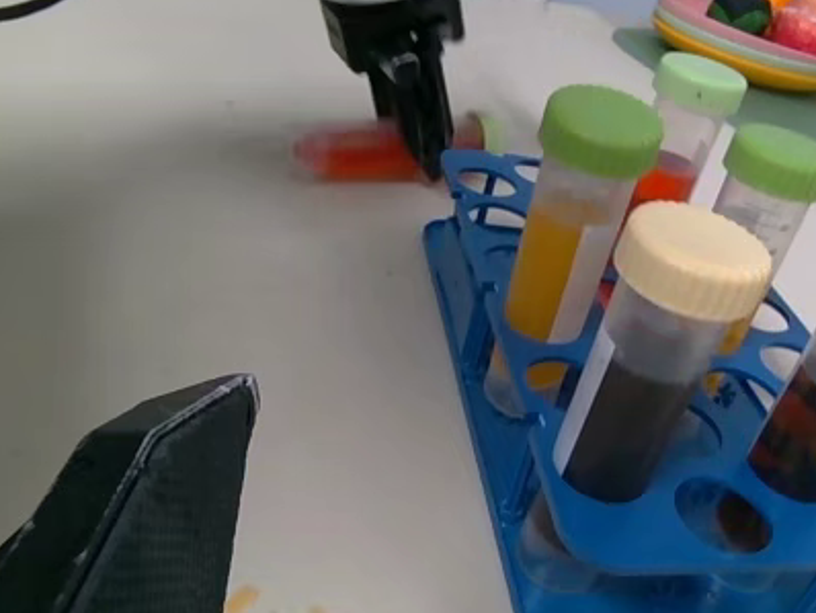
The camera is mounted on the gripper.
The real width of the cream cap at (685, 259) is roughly 0.03 metres.
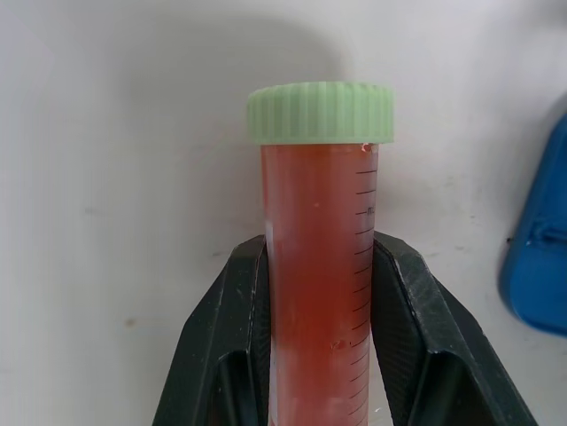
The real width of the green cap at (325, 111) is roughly 0.01 metres.
